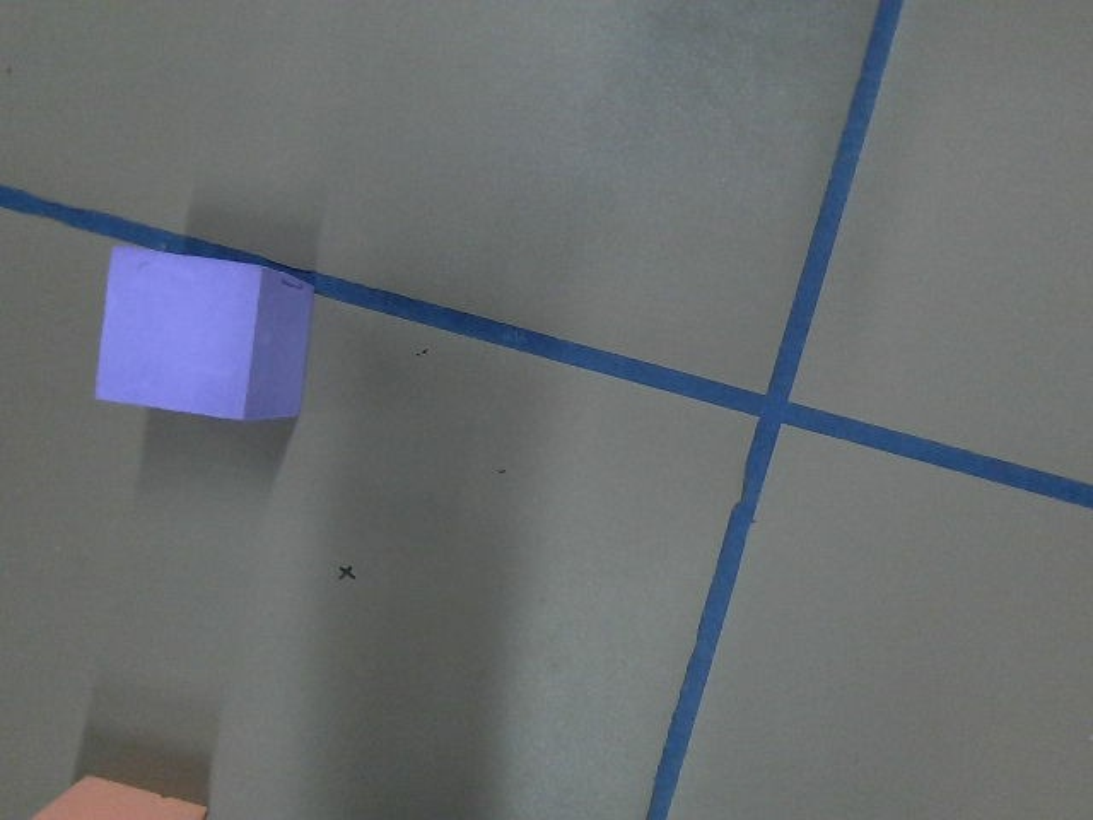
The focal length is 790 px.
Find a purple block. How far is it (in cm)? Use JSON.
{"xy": [202, 333], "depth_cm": 30.0}
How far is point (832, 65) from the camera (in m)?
0.35
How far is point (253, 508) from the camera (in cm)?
36.1
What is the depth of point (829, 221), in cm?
34.9
